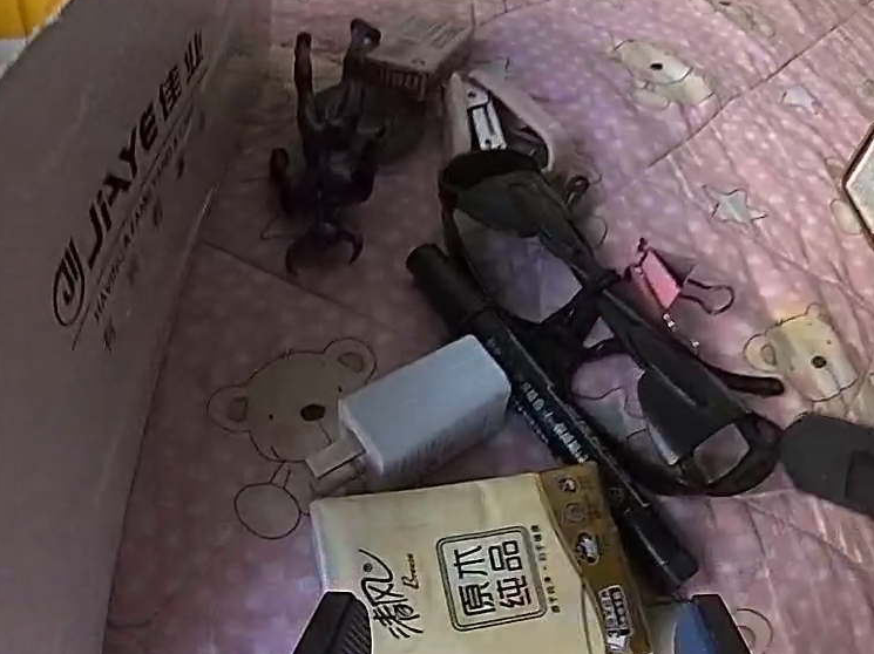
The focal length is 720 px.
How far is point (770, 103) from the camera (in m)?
0.342
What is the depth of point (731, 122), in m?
0.323
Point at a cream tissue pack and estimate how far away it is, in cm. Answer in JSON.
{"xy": [475, 591], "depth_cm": 16.6}
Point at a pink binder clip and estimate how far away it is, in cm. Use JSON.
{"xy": [669, 286], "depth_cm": 24.6}
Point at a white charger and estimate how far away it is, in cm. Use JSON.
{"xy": [422, 409], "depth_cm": 18.5}
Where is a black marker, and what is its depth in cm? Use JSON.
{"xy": [557, 427], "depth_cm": 20.7}
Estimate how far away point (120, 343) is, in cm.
16.5
